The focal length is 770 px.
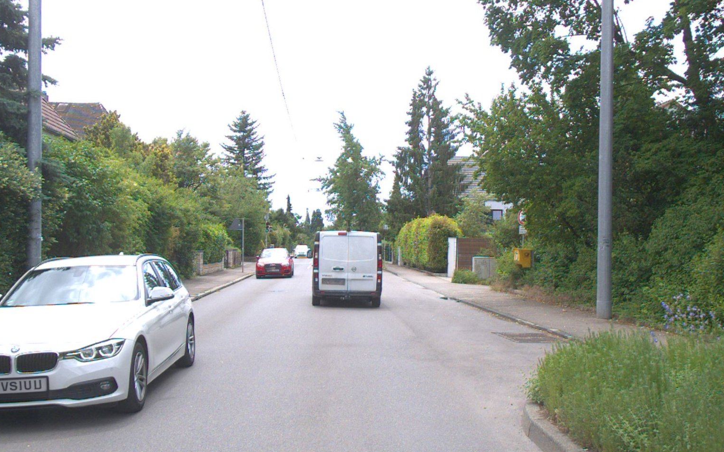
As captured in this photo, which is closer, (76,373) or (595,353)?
(595,353)

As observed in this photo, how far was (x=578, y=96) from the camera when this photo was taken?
19833 millimetres

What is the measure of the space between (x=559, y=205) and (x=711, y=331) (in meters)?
16.2

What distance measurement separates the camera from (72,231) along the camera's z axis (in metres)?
18.3

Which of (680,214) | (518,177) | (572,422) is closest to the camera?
(572,422)

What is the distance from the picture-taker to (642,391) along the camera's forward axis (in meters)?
4.97

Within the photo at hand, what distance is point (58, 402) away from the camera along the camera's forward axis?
7732mm

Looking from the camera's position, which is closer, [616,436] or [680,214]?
[616,436]

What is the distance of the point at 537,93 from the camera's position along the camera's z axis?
23.4 meters

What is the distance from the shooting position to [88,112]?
183ft

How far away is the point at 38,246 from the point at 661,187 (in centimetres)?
1412

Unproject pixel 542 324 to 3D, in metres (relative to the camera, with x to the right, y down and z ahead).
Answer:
(3.70, 1.92, 15.79)

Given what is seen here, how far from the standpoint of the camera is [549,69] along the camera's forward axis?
65.9 ft

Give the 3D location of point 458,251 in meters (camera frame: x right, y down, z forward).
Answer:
(5.30, 1.34, 42.17)

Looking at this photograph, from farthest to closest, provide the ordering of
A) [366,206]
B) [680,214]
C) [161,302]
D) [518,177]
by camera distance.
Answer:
[366,206]
[518,177]
[680,214]
[161,302]

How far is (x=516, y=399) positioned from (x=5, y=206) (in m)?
10.1

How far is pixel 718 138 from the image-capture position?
19.1m

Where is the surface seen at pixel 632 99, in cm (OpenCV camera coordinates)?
(742, -331, 2127)

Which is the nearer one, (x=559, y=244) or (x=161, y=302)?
(x=161, y=302)

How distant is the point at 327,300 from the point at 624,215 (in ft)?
24.7

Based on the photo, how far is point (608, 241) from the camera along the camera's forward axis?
19640 millimetres

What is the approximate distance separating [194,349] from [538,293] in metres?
14.3

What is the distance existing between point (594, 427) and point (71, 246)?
1705 cm
